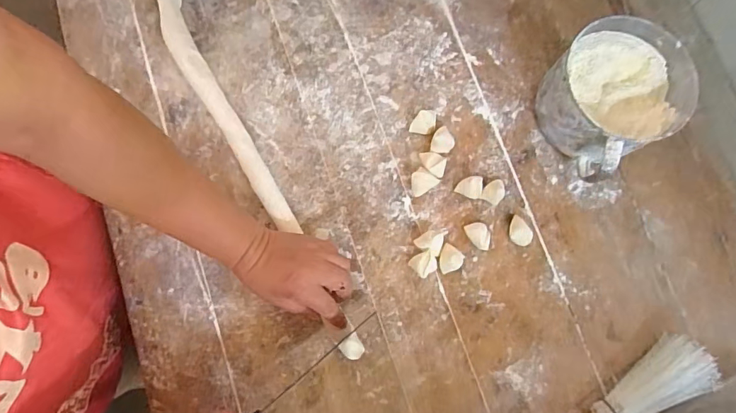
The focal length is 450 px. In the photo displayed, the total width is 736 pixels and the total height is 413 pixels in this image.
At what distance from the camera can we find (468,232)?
0.520m

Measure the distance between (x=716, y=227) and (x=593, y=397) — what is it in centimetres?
26.1

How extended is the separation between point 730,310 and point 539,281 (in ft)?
0.742

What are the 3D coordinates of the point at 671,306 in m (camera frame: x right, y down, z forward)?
(0.355, 0.117, 0.524)

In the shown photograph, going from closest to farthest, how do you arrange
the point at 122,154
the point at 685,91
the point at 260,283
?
the point at 122,154, the point at 260,283, the point at 685,91

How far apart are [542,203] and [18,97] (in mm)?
506

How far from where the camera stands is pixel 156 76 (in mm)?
562

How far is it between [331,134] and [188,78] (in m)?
0.189

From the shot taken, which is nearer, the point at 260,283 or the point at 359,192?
the point at 260,283

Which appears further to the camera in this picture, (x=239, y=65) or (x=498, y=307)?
(x=239, y=65)

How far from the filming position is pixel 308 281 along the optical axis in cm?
44.6

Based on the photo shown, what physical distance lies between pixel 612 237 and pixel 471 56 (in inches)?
11.21

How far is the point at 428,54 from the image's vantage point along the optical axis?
1.887 feet

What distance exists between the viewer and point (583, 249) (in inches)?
21.00

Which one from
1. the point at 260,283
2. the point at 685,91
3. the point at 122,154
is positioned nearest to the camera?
the point at 122,154

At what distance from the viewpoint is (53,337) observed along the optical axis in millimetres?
433

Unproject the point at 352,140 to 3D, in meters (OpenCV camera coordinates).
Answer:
(-0.019, -0.081, 0.552)

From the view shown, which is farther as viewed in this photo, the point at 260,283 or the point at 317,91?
the point at 317,91

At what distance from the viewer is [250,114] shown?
55.6 centimetres

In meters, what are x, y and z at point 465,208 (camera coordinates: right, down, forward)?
(0.117, 0.002, 0.537)

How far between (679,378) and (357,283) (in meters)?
0.352

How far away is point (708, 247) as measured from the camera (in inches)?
21.32

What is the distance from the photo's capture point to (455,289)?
1.714 ft
